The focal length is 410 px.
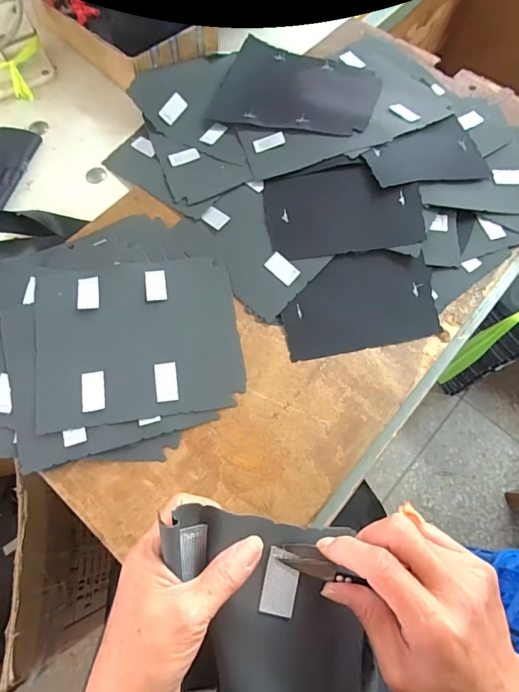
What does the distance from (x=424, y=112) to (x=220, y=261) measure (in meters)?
0.339

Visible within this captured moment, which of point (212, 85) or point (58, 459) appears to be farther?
point (212, 85)

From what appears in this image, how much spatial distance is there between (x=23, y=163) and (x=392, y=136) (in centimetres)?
44.8

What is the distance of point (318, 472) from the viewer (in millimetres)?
380

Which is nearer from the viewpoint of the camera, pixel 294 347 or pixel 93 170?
pixel 294 347

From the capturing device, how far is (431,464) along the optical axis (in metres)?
1.158

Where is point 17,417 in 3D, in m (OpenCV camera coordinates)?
(-0.226, 0.067, 0.382)

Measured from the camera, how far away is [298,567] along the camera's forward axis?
242 millimetres

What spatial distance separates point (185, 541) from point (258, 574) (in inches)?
1.86

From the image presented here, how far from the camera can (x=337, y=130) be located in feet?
1.592

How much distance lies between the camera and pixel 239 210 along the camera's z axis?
46.7cm

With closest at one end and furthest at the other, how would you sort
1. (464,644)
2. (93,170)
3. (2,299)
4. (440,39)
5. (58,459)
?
(464,644) → (58,459) → (2,299) → (93,170) → (440,39)

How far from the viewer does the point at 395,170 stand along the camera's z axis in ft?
1.494

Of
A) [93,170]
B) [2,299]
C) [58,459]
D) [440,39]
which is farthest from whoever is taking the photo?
[440,39]

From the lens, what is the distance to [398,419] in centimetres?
40.9

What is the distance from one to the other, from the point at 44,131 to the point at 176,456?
0.458m

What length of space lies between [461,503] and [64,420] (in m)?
1.110

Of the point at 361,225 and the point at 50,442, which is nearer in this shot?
the point at 50,442

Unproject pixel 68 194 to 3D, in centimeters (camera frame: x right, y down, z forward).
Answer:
(-23.3, -18.4, 49.7)

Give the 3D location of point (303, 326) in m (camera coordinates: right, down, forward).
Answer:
(0.046, -0.020, 0.428)

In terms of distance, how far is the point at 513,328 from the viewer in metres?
0.888

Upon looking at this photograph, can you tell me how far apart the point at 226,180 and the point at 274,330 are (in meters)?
0.198

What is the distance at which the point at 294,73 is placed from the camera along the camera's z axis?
22.18 inches
